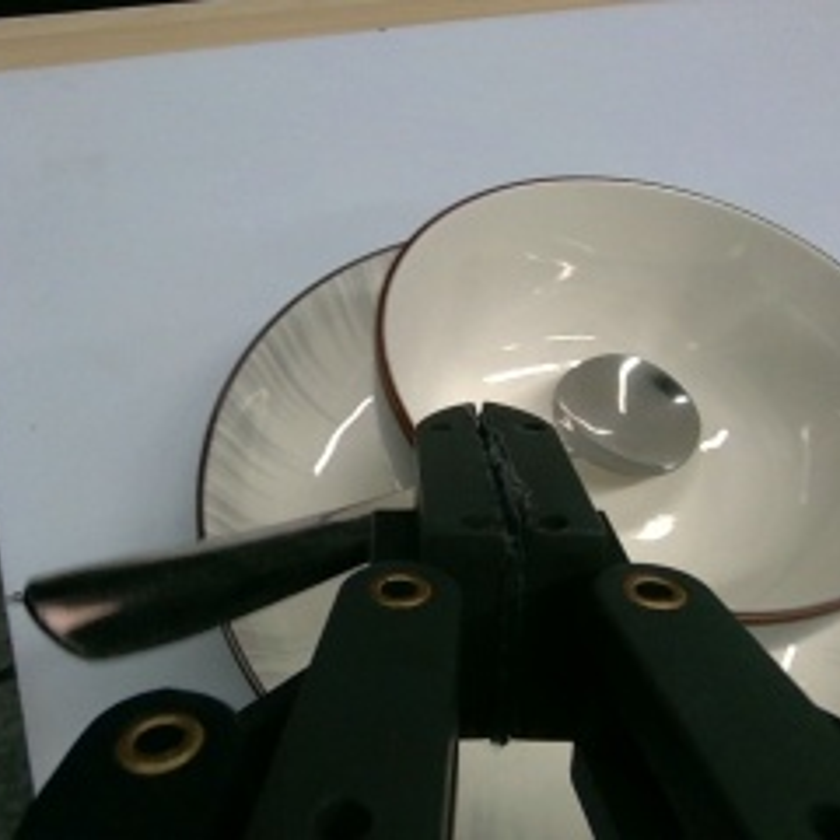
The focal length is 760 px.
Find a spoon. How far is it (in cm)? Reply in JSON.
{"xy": [624, 414], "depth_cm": 18.6}
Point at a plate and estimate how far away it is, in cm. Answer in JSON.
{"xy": [281, 421], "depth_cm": 19.6}
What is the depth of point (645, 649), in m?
0.06
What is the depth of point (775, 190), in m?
0.33
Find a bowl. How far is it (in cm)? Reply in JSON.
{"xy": [789, 369], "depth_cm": 18.2}
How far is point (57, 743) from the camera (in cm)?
16.6
